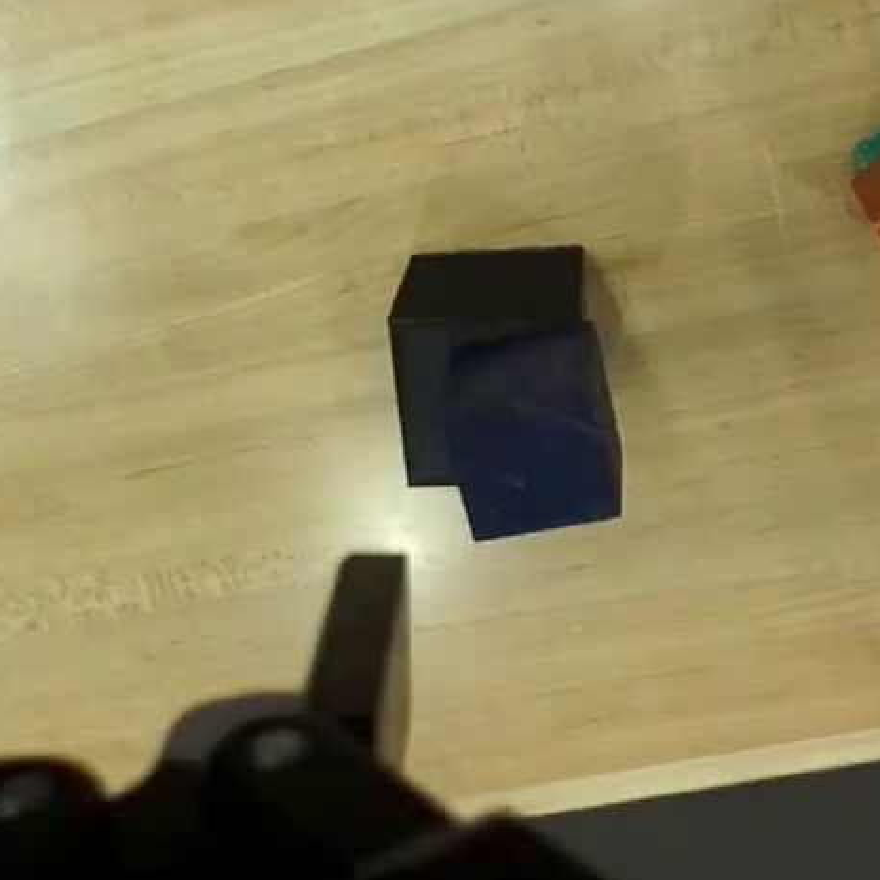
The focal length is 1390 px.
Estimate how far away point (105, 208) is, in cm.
52.9
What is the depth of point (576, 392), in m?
0.427
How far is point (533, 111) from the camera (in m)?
0.503
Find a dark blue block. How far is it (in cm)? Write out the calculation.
Pixel: (531, 430)
Endpoints: (511, 339), (549, 527)
Size in the image = sqrt((549 - 511)^2 + (527 - 339)^2) = 192 px
True size: about 6.4 cm
Distance from the camera = focal length * true size / size in the image = 1390 * 6.4 / 192 = 46.3 cm
